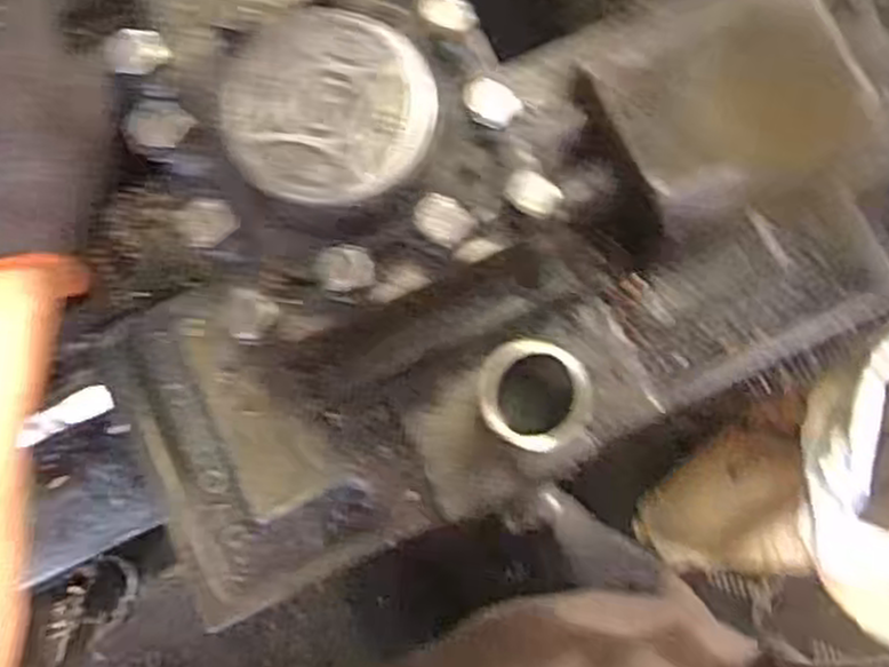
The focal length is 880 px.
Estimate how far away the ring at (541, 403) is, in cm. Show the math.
Edge pixels: (534, 338), (534, 455)
Physical size ≈ 5.0 cm
Size in the image = 455 − 338 = 117 px
Depth = focal length × physical size ÷ size in the image = 880 × 5.0 ÷ 117 = 37.6 cm
